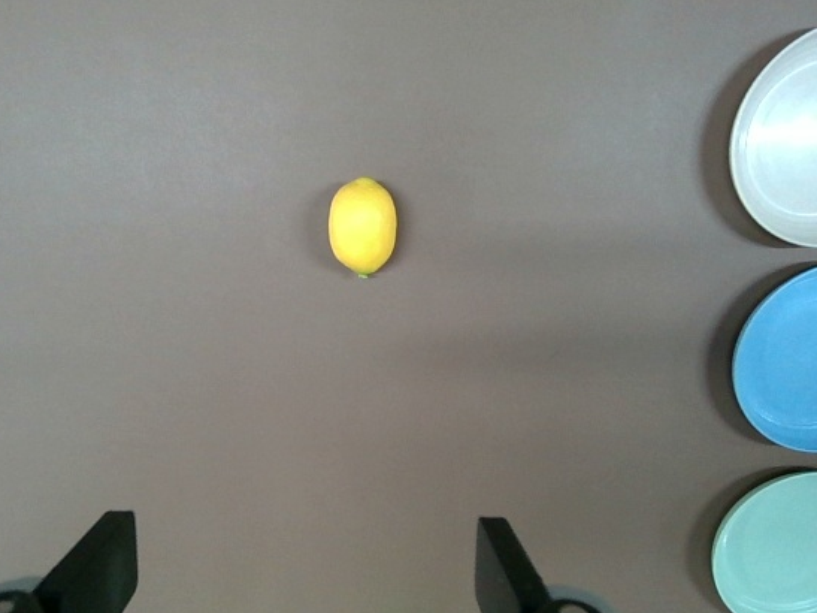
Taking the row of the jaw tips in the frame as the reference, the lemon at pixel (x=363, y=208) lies above it.
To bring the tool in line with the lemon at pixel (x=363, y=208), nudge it right.
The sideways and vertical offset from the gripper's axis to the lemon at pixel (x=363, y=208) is 2.7 cm to the right and 13.5 cm up.
